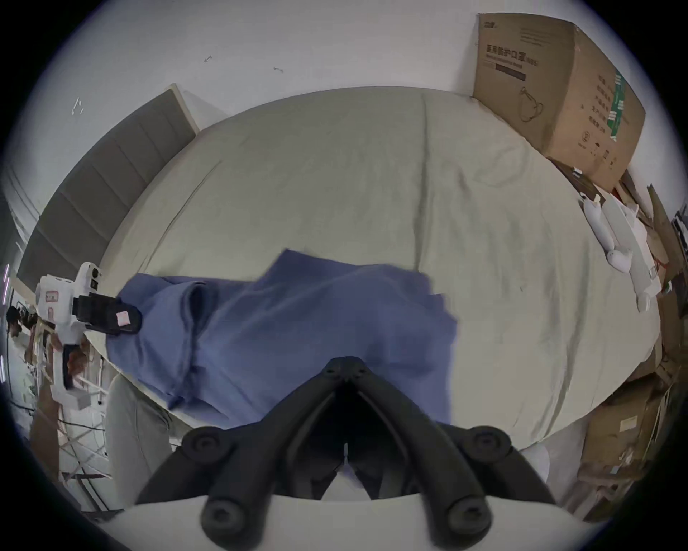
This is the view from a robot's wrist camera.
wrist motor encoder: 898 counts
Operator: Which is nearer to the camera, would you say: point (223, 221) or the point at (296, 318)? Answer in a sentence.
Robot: Measured from the camera, the closer of point (223, 221) and the point at (296, 318) is the point at (296, 318).
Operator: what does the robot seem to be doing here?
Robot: handling fabric, maybe folding it
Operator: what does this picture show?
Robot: a fisheye view from a robot's gripper over a bed with a light greenish-beige sheet, with a crumpled blue cloth on it, another robot arm at the left and a cardboard box at the top right.
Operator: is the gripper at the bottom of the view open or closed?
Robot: closed, or nearly so
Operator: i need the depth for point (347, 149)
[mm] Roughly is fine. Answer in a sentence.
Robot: The picture puts point (347, 149) at a depth of 337 millimeters.
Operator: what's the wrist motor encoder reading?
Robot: 898 counts
